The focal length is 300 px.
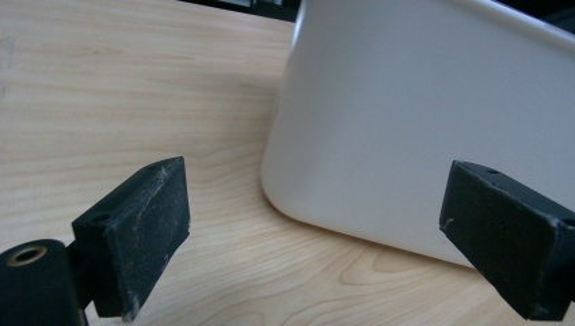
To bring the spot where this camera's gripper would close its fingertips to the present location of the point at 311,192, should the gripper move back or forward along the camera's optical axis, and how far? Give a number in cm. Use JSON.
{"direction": "forward", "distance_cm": 6.1}

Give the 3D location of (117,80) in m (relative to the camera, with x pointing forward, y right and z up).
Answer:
(0.255, -0.148, 0.072)

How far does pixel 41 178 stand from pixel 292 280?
15.3 centimetres

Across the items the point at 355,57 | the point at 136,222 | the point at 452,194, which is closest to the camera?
the point at 136,222

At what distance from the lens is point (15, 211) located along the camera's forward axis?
0.486ft

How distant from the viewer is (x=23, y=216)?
0.147m

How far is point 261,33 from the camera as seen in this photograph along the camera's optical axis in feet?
1.526

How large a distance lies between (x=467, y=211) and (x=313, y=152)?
89 millimetres

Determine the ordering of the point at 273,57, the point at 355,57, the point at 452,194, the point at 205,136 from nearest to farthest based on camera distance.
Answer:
1. the point at 452,194
2. the point at 355,57
3. the point at 205,136
4. the point at 273,57

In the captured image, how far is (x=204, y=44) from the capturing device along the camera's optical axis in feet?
1.199

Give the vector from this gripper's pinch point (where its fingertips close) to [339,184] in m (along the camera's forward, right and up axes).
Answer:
(0.057, 0.021, -0.004)

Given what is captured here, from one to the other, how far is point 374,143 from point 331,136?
2.4cm

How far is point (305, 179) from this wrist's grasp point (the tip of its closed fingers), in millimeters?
58

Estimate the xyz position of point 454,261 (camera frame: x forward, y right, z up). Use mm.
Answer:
(203, 116, -68)

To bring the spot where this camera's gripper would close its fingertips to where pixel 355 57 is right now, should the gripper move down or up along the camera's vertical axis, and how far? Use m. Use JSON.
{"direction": "up", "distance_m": 0.054}

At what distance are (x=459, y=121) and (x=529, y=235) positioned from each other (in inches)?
3.74

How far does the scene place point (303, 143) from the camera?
0.537 ft

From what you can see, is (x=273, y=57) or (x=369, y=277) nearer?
(x=369, y=277)

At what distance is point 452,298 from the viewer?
0.625 ft

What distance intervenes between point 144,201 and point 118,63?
0.857 ft

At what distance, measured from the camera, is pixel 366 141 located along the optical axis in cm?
15.8

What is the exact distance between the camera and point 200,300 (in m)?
0.143

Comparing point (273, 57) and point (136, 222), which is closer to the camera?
point (136, 222)

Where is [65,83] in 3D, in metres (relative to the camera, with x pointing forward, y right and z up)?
(0.232, -0.177, 0.064)

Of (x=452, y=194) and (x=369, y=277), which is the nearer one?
(x=452, y=194)

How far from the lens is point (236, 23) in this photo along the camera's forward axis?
0.461 meters

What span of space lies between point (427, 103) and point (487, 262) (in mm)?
84
